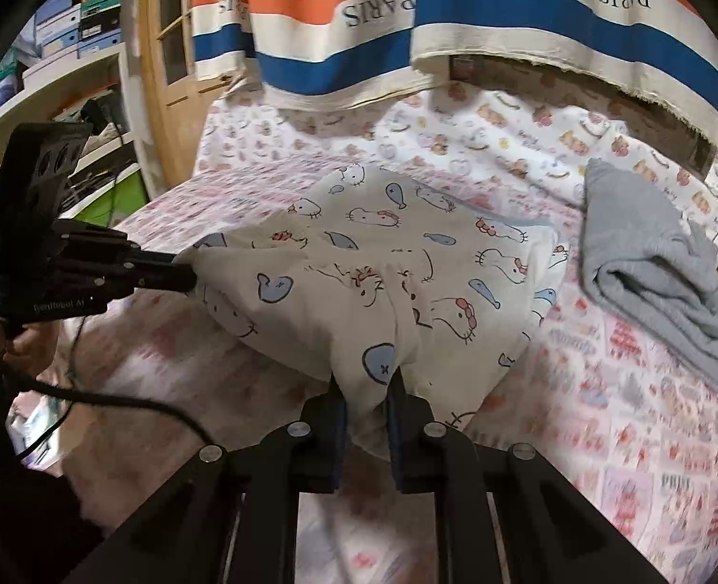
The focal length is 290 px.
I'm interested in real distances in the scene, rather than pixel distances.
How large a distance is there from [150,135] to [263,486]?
153.5 cm

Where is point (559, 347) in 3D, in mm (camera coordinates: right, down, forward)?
(144, 40, 171)

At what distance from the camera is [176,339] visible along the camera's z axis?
0.20 m

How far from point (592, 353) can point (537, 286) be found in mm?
72

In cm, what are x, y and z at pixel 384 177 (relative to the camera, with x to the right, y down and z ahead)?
(2.8, -12.9, 30.9)

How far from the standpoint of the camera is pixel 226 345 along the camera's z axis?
18.8 centimetres

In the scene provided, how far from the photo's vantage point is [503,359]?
163 millimetres

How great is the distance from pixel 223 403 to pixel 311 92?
0.42 meters

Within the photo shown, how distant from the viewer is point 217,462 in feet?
0.20

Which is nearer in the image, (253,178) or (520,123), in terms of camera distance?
(520,123)

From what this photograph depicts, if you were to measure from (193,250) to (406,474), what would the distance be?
165 mm

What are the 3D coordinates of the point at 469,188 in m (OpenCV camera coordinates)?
(0.152, -0.144, 0.365)

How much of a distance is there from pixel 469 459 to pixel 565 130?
17.18 inches

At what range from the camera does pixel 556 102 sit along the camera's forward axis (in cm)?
27.3

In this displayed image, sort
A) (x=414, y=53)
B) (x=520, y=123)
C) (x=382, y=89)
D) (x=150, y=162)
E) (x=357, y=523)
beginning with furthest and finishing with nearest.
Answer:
(x=150, y=162), (x=382, y=89), (x=520, y=123), (x=414, y=53), (x=357, y=523)

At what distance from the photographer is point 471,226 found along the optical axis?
10.28 inches

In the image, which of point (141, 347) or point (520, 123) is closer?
point (141, 347)

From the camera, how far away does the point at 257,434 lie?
5.75 inches

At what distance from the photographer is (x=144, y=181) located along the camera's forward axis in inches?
39.65

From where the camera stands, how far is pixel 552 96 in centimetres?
32.5

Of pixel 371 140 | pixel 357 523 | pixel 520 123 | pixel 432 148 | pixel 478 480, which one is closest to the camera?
pixel 478 480

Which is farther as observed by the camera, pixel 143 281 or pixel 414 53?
pixel 414 53

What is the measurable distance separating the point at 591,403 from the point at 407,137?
0.44 meters
